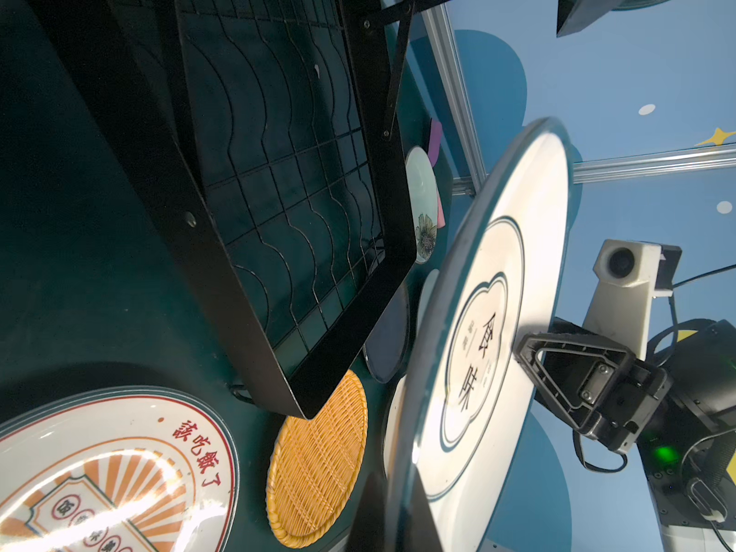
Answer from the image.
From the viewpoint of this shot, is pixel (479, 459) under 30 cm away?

Yes.

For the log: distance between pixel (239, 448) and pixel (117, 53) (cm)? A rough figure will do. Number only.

25

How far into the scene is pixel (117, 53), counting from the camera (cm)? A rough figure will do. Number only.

14

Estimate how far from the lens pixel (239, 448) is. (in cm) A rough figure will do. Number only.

26

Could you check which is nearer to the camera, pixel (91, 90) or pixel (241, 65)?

pixel (91, 90)

